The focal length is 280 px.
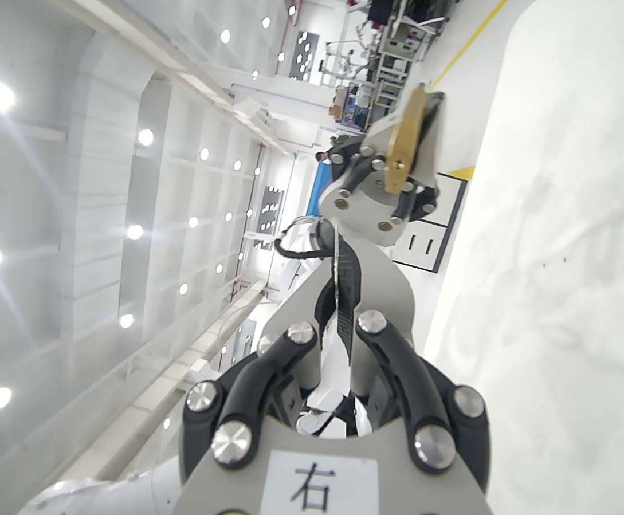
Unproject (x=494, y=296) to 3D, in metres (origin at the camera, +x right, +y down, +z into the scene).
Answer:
(0.220, 0.047, 0.315)

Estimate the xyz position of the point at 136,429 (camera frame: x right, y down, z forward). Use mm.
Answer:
(-2494, 2456, 3771)

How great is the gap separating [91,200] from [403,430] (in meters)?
4.11

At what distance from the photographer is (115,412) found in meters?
3.95

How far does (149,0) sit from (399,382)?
4.80 metres

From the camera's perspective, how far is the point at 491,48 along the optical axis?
2028 millimetres

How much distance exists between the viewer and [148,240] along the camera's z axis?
409.6 cm

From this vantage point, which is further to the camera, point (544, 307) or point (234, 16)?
point (234, 16)

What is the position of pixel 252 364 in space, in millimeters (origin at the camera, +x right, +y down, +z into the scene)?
(-17, 30, 78)

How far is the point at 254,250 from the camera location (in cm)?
667.7

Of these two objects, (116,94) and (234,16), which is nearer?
(116,94)

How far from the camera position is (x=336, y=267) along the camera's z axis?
12.0 centimetres

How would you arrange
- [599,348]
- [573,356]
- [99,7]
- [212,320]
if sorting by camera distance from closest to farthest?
[599,348] → [573,356] → [99,7] → [212,320]

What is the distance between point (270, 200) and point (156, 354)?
4.09 metres

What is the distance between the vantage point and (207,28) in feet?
13.64

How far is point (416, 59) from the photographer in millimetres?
4673

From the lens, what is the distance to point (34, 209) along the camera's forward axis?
2.64 m

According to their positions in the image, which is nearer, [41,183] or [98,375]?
[41,183]

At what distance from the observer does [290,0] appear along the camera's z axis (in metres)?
6.07

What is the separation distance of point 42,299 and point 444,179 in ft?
13.60

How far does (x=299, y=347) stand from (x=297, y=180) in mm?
6984

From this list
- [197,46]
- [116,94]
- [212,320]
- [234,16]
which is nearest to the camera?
[116,94]

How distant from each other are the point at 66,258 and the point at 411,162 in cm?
404.7
